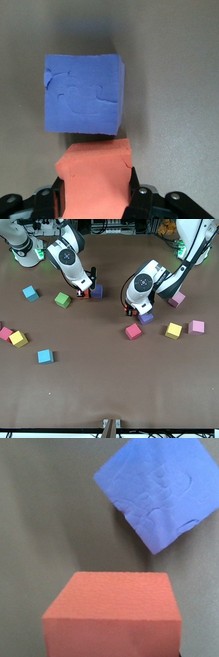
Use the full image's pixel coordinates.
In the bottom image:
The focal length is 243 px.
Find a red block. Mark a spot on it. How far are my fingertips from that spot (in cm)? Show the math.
Where the fingertips would meet: pixel (119, 654), depth: about 16.4 cm
Red block: pixel (114, 641), depth: about 10.1 cm
Ahead = object depth - fingertip depth = 10.1 - 16.4 = -6.3 cm
Right of the fingertips: about 0.2 cm
Down from the fingertips: about -2.9 cm
Straight-line distance = sqrt(ahead^2 + right^2 + down^2) = sqrt((-6.3)^2 + 0.2^2 + (-2.9)^2) = 6.9 cm
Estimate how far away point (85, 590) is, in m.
0.125
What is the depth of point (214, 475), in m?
0.132
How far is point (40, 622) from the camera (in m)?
0.249
